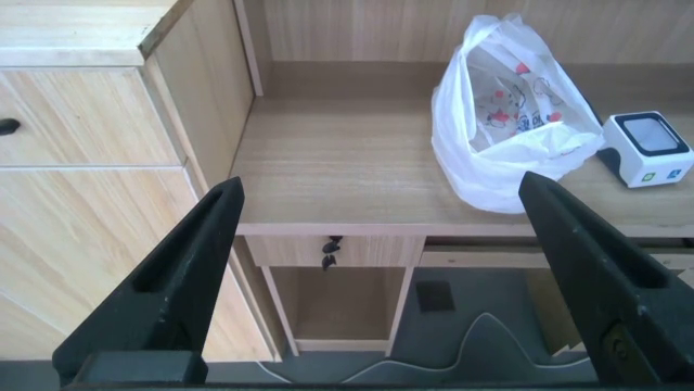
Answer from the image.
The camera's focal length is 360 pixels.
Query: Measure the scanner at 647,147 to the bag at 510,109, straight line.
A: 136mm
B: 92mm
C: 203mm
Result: C
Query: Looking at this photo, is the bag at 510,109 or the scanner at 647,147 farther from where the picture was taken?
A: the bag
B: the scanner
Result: A
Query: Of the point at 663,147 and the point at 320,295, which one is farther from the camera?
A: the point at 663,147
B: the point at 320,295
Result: B
